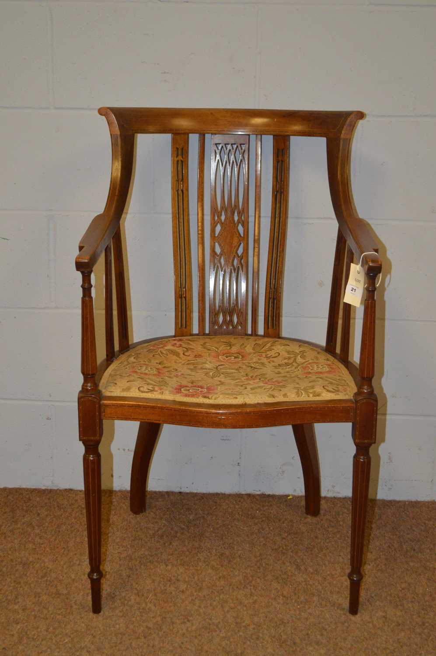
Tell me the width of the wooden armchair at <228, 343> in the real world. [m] About 0.56 m
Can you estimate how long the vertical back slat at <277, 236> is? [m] About 0.40 m
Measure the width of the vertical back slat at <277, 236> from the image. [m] About 0.03 m
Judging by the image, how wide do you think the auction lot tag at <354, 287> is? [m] About 0.03 m
